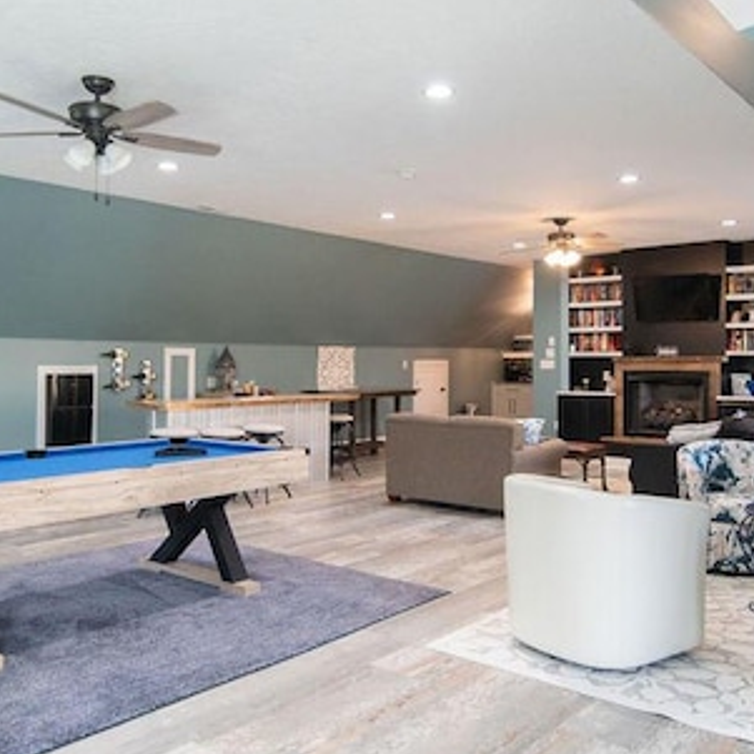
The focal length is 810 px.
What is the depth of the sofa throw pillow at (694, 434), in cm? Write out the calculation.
Opposite edges: (667, 437), (720, 428)
Real span ≈ 41.3 cm
Span in pixels = √((720 − 667)² + (437 − 428)²) = 54 px
Distance = focal length × real span / span in pixels = 810 × 41.3 / 54 = 619.5 cm
